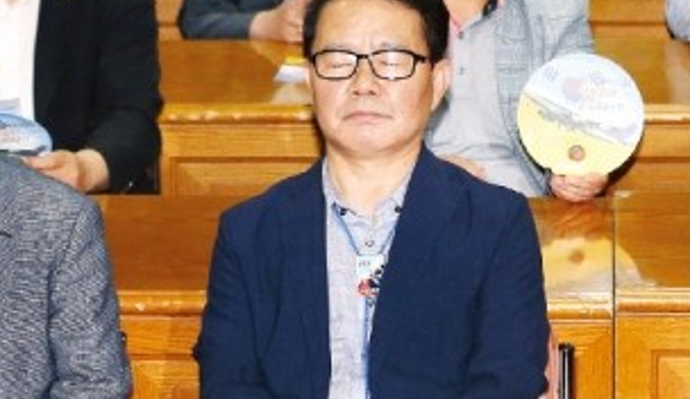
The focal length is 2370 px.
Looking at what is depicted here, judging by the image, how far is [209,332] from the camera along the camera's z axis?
318 cm

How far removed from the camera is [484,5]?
4.22m

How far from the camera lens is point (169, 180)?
14.5ft

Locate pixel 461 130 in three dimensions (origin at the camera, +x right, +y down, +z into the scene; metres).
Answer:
(0.21, -0.12, 4.18)

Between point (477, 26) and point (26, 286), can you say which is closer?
point (26, 286)

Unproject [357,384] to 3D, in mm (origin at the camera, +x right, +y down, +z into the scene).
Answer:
(17, 248, 3194)

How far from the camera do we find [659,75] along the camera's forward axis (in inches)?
178

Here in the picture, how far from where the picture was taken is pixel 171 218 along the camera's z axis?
12.4 feet

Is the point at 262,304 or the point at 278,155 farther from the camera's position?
the point at 278,155

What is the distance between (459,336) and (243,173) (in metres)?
1.31

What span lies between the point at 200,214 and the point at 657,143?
3.19 feet

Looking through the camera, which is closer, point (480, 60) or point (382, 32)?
point (382, 32)

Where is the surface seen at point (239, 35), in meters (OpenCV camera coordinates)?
(-0.22, -0.34, 4.95)

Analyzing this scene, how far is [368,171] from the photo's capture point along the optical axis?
325 cm

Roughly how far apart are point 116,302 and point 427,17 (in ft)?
1.90

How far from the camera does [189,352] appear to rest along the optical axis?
351 centimetres

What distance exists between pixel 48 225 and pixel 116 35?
3.62ft

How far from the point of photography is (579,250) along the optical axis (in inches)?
142

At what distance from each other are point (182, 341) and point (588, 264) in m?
0.61

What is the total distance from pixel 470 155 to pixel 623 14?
1.25 m

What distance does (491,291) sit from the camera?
3.16 m
